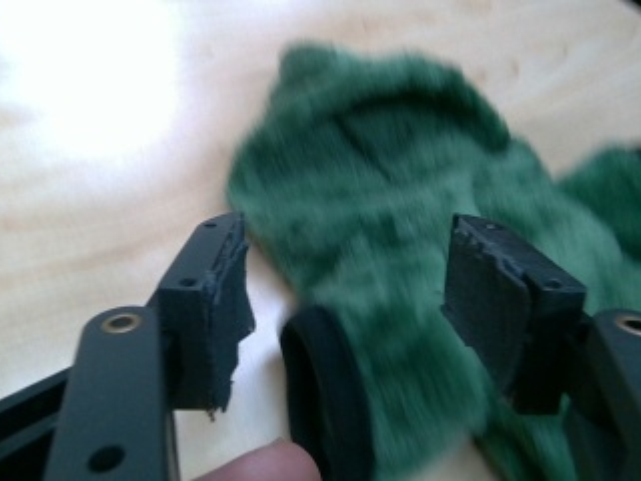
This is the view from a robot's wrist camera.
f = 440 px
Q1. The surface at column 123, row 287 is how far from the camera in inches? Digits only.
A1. 5.3

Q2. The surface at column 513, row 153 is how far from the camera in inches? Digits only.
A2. 7.8

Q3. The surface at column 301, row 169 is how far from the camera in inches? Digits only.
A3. 6.9

